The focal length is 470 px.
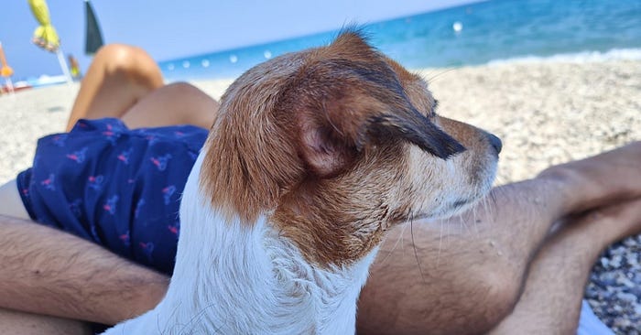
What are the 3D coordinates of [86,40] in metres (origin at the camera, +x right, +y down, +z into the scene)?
(-5.73, -3.11, 11.47)

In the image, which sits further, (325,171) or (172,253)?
(172,253)

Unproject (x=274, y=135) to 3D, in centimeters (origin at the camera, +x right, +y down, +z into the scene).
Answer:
(-9, -6, 92)

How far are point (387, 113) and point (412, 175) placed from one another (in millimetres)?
334

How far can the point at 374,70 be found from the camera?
1019mm

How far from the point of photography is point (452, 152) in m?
0.89

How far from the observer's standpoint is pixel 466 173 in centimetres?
136

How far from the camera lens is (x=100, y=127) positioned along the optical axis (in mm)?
1917

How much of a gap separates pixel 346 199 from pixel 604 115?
4012 millimetres

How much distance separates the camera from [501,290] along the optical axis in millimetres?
1575

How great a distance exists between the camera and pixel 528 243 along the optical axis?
181cm

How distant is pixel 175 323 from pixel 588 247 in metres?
1.74

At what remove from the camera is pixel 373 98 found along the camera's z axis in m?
0.88

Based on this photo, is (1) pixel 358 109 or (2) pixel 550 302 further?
(2) pixel 550 302

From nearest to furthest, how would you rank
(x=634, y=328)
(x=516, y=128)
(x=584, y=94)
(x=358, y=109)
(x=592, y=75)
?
(x=358, y=109)
(x=634, y=328)
(x=516, y=128)
(x=584, y=94)
(x=592, y=75)

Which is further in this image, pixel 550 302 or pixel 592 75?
pixel 592 75

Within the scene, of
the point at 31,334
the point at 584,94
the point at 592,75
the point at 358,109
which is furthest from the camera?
the point at 592,75

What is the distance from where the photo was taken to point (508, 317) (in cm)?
164

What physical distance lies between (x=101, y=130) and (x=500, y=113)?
4.17 m

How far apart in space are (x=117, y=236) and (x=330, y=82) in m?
1.13

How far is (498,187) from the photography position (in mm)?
2010

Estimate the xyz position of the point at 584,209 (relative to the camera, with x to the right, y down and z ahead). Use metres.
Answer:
(1.19, 0.19, 2.11)

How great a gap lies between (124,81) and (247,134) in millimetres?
2292
